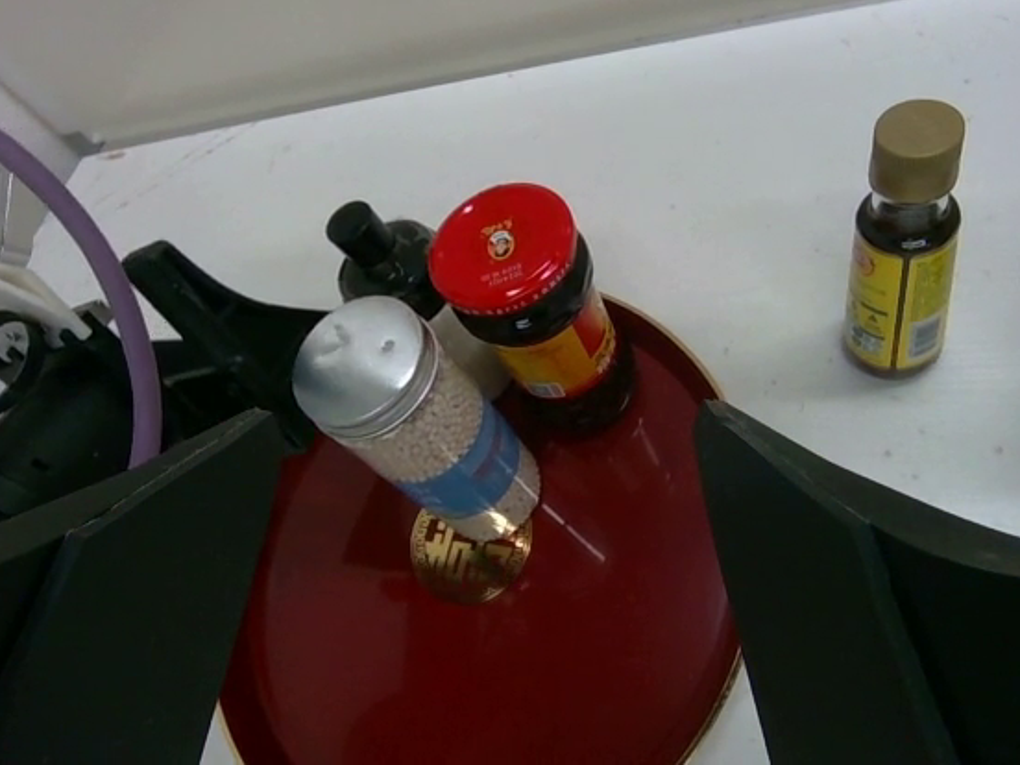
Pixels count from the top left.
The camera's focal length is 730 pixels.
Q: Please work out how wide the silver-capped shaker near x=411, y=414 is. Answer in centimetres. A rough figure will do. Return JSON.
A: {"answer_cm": 5}
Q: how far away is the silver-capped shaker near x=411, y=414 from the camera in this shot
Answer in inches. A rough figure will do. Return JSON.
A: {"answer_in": 11}
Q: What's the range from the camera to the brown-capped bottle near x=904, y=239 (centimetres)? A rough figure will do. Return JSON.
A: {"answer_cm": 28}
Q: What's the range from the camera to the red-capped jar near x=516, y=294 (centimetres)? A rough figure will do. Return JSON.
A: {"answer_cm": 29}
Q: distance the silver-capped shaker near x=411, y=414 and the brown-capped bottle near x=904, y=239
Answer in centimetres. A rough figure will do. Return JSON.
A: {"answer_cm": 20}
